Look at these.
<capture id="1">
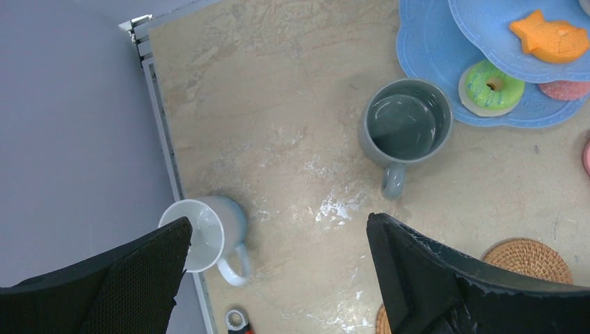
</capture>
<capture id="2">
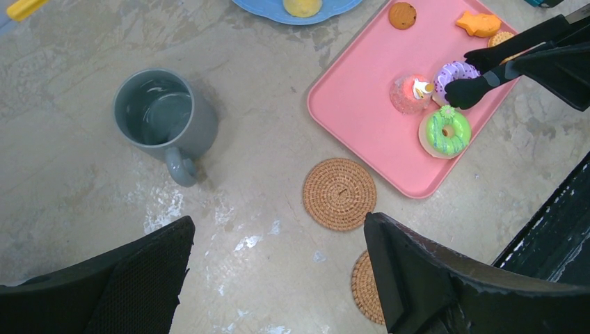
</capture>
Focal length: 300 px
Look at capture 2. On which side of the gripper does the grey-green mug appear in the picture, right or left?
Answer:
left
